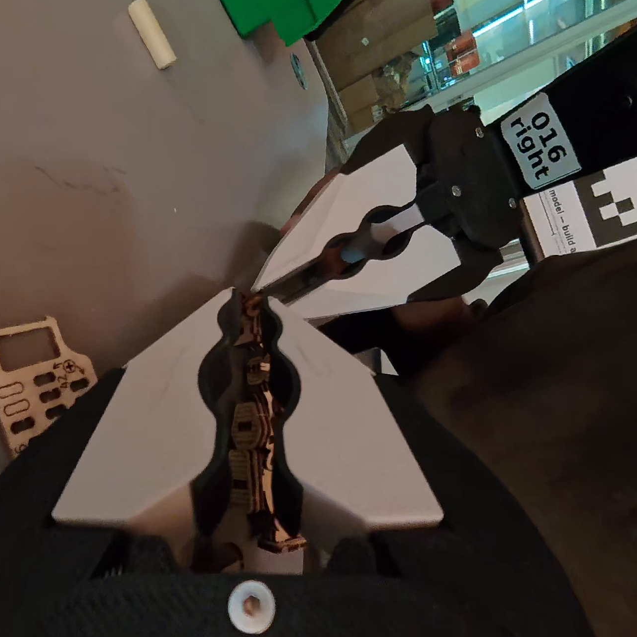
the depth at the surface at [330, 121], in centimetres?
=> 388.2cm
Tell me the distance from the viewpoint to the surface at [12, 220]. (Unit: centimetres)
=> 9.9cm
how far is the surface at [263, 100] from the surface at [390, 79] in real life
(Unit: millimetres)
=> 4551mm
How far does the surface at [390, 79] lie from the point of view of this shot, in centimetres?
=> 422.3cm
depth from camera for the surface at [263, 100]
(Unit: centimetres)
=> 29.5cm
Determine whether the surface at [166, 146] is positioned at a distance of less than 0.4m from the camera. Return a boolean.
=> True
